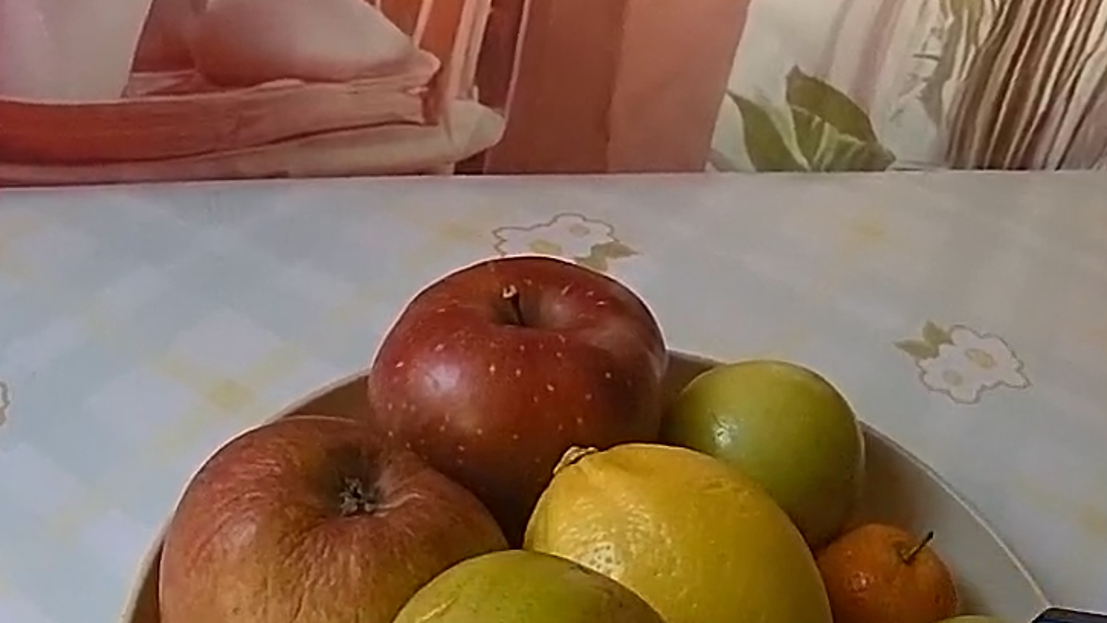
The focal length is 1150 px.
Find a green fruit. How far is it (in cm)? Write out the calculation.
Location: (768, 417)
Endpoints: (700, 377), (859, 491)
Apparent size = sqrt((859 - 700)^2 + (491 - 377)^2) = 196 px
Actual size ≈ 4.3 cm
Depth = focal length * actual size / apparent size = 1150 * 4.3 / 196 = 25.2 cm
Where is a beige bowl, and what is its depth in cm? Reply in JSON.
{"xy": [904, 493], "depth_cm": 26.2}
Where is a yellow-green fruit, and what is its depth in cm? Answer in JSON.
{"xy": [666, 521], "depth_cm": 18.9}
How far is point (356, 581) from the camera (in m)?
0.18
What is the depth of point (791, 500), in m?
0.23
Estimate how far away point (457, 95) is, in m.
0.48
